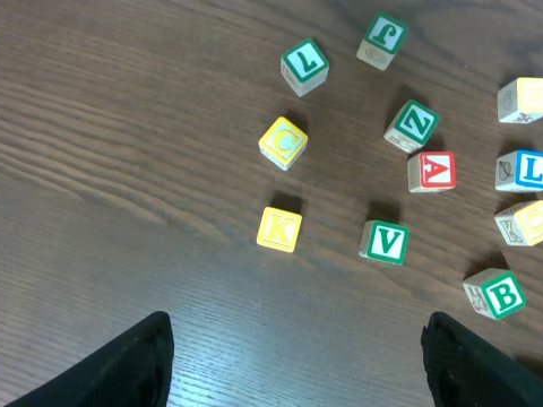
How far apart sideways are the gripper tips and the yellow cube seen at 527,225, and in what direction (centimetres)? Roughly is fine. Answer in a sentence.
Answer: Lining my fingers up with the yellow cube seen at 527,225 takes a sideways move of 19 cm right.
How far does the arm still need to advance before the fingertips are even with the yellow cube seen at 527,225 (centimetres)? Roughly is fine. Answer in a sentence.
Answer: The yellow cube seen at 527,225 lies ahead of the gripper tips, along the gripper axis, by 19 cm.
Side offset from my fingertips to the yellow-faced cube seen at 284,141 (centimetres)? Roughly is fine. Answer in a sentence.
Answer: To line the gripper up with the yellow-faced cube seen at 284,141, it needs to move 1 cm left.
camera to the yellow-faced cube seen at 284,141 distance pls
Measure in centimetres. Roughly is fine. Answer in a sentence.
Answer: From the lens, the yellow-faced cube seen at 284,141 is about 30 cm away.
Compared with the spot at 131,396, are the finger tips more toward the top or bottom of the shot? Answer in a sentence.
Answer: The finger tips are closer to the top edge than the spot at 131,396.
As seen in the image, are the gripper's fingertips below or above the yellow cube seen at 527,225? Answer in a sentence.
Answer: In the image, the gripper's fingertips are below the yellow cube seen at 527,225.
